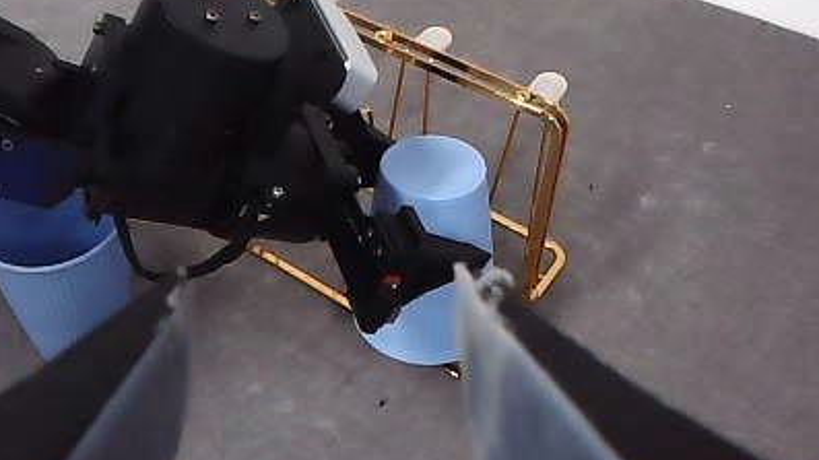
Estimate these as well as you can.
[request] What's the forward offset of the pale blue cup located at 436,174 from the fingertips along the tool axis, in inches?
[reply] 12
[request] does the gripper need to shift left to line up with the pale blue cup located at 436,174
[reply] No
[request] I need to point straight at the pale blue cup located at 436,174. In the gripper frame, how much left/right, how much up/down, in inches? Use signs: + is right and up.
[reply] (2, -5)
